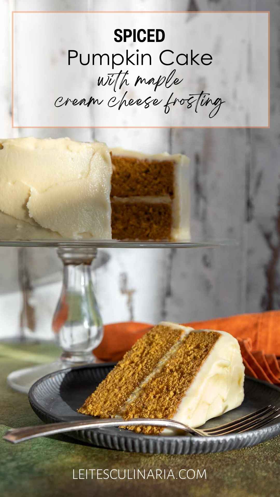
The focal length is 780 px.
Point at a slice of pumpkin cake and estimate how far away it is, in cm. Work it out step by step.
Pixel: (173, 379)
Edges: (78, 410), (241, 360)
Apparent size = √((241 - 78)² + (410 - 360)²) = 170 px
Real size ≈ 12.5 cm
Distance from the camera = focal length × real size / apparent size = 780 × 12.5 / 170 = 57.4 cm
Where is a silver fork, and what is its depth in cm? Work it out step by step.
Pixel: (166, 423)
Edges: (7, 431), (278, 415)
Apparent size = √((278 - 7)² + (431 - 415)²) = 271 px
Real size ≈ 17.9 cm
Distance from the camera = focal length × real size / apparent size = 780 × 17.9 / 271 = 51.5 cm
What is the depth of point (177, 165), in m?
0.80
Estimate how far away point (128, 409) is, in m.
0.55
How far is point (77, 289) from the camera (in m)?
0.75
